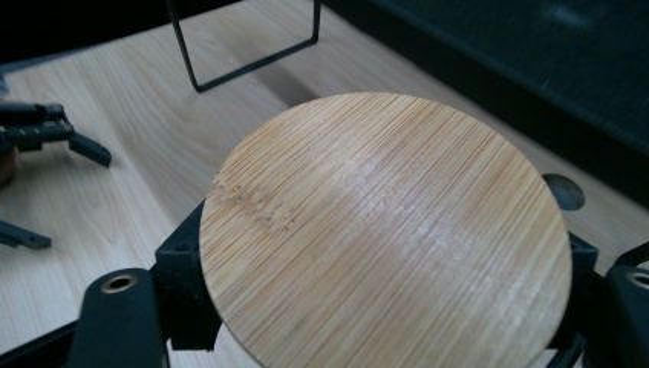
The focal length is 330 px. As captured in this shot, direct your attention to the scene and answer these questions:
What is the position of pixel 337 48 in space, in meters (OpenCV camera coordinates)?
(0.022, -0.214, 0.526)

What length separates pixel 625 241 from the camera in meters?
0.351

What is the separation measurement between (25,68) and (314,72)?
15.56 inches

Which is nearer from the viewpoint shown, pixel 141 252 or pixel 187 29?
pixel 141 252

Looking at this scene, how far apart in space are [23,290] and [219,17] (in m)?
0.469

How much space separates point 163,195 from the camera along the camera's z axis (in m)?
0.348

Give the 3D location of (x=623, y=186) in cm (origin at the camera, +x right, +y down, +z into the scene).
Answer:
(35.6, 0.3, 39.3)

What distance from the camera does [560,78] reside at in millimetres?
415

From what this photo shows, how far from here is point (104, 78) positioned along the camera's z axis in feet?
1.474

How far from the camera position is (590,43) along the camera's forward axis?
392 mm

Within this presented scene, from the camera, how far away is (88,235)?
31.6 cm

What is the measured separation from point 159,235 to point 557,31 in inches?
20.35

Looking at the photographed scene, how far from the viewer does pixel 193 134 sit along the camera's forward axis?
1.316 feet

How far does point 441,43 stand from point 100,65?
49.0 cm

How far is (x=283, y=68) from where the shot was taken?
1.602 feet

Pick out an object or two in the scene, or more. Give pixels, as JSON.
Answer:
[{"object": "lid", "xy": [383, 230]}]

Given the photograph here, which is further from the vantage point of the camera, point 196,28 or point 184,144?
point 196,28

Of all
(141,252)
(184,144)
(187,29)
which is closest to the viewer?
(141,252)
